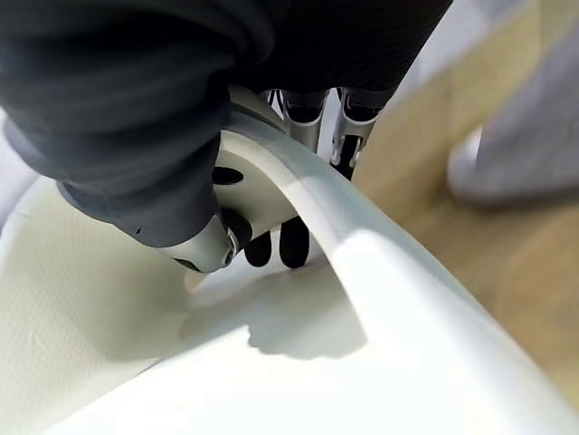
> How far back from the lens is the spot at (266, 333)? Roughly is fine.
13 cm
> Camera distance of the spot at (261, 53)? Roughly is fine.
6 cm
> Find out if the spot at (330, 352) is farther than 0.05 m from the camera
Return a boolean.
true
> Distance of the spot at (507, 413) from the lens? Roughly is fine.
4 cm
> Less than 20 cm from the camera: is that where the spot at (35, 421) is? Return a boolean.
true
